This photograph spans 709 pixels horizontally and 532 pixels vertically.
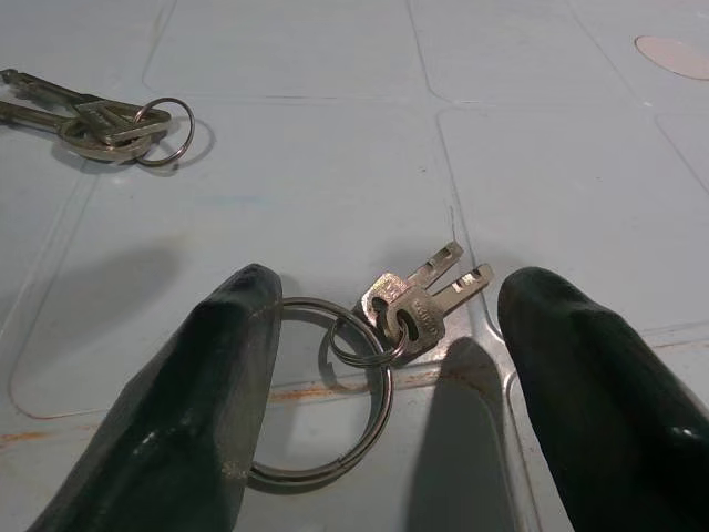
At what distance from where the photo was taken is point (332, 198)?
14.1cm

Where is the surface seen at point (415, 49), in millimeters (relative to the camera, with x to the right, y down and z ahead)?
(30, -97, 211)

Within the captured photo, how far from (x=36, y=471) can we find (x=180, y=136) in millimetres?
101

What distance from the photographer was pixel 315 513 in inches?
3.42

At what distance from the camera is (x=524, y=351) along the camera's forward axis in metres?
0.087

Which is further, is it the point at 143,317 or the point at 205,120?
the point at 205,120

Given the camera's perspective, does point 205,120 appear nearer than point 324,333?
No

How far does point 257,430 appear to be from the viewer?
0.082 metres

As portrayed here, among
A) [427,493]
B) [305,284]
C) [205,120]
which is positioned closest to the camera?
[427,493]

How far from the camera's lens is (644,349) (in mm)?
67

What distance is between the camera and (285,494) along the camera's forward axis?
0.089m

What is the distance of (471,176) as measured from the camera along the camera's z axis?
0.517 ft

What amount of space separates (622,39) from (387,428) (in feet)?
0.916

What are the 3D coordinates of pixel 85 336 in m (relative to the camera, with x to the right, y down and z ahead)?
(-0.060, 0.018, 0.103)

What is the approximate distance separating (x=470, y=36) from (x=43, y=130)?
7.67 inches

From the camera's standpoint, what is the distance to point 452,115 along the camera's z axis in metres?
0.180

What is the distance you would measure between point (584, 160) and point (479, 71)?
66 millimetres

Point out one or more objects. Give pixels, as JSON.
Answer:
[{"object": "large ring", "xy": [321, 398]}]
